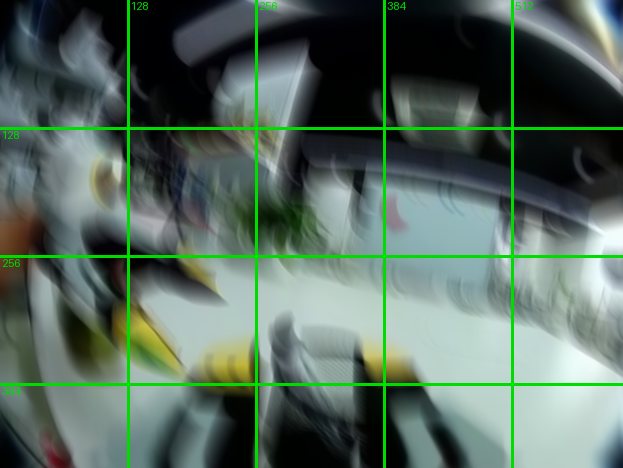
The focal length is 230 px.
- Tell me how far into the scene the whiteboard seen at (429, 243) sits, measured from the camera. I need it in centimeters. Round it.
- 122cm
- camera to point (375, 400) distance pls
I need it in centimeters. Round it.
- 6cm
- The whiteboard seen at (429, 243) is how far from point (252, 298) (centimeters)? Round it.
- 108cm
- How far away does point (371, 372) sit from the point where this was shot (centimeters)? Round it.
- 8cm
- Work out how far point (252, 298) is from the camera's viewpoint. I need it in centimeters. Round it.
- 53cm
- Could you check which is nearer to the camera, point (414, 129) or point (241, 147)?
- Point (241, 147)
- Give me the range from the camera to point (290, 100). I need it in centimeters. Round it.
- 121cm
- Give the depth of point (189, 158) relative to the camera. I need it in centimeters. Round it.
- 127cm
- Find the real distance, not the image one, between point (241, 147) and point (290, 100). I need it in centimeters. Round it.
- 49cm
